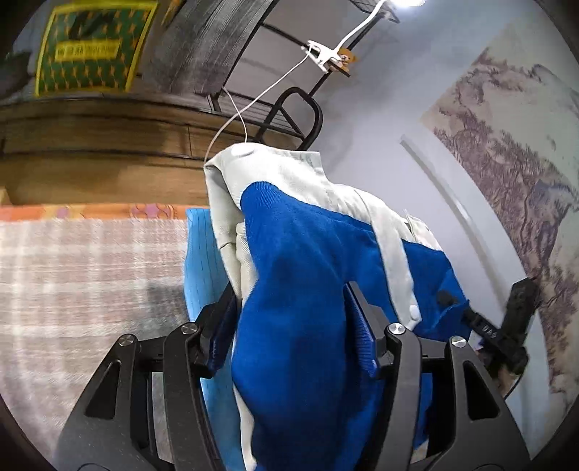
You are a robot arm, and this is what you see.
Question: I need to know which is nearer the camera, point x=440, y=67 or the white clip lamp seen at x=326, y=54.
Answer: The white clip lamp seen at x=326, y=54

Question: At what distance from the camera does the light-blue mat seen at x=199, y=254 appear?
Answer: 4.4 inches

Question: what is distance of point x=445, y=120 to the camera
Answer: 25.1 inches

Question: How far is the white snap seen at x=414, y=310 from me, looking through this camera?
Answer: 5.9 inches

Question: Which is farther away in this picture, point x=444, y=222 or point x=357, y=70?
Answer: Point x=357, y=70

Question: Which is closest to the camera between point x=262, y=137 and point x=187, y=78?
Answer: Point x=187, y=78

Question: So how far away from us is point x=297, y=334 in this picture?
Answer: 3.0 inches

